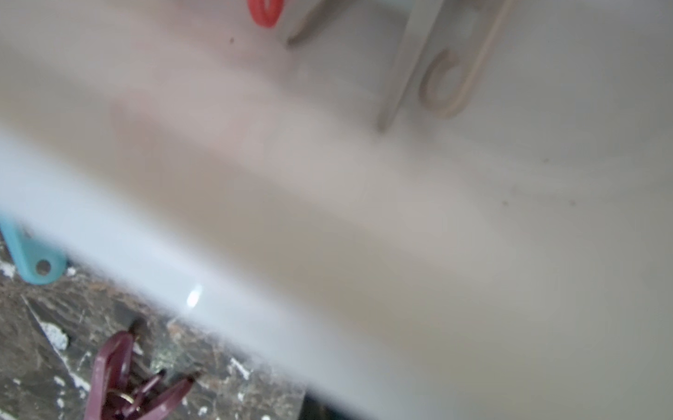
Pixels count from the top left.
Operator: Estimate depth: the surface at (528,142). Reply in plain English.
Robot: The distance between the lens and the surface at (528,142) is 6.9 centimetres.
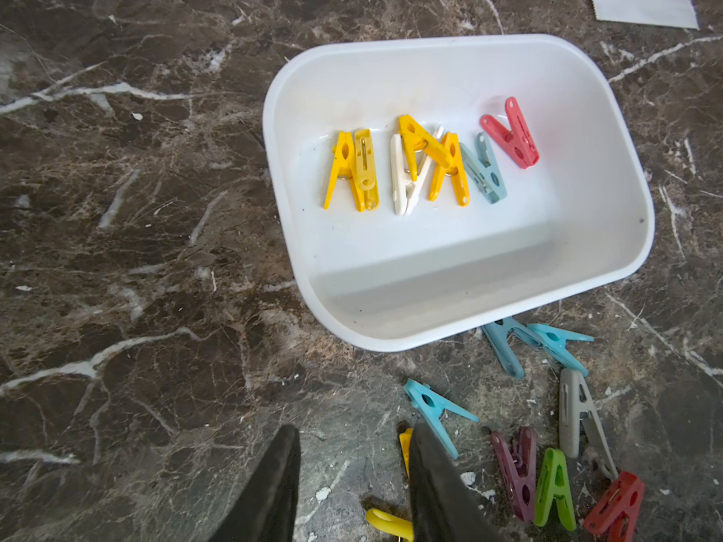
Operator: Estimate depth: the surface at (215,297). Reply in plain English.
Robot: The distance between the lens and the surface at (215,297) is 19.4 centimetres.
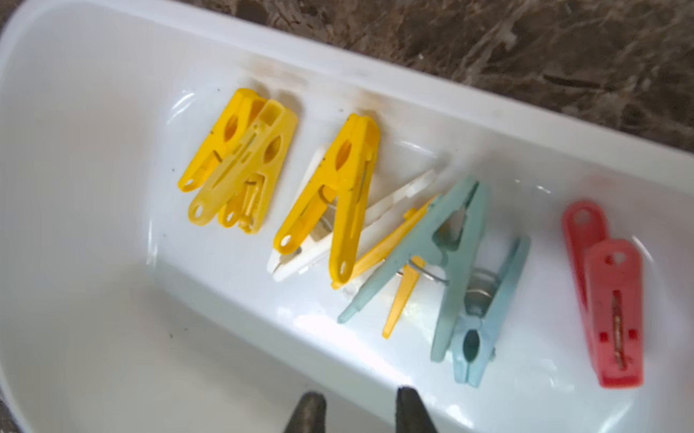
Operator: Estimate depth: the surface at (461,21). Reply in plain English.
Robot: The distance between the lens and the surface at (461,21) is 12.4 centimetres.
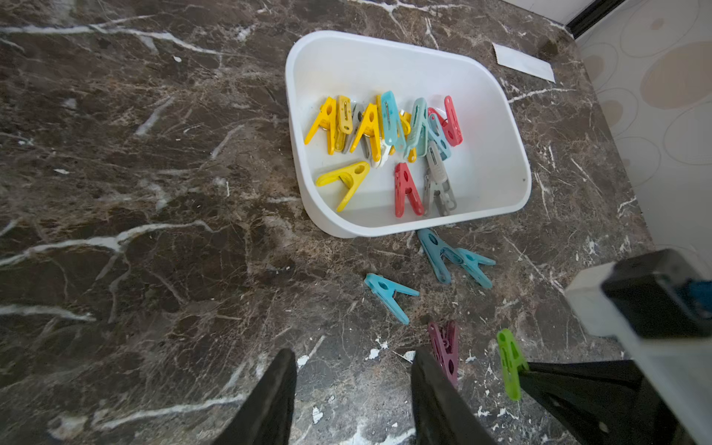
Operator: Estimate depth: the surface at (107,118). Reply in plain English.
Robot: The distance between the lens and the surface at (107,118) is 18.7 centimetres.
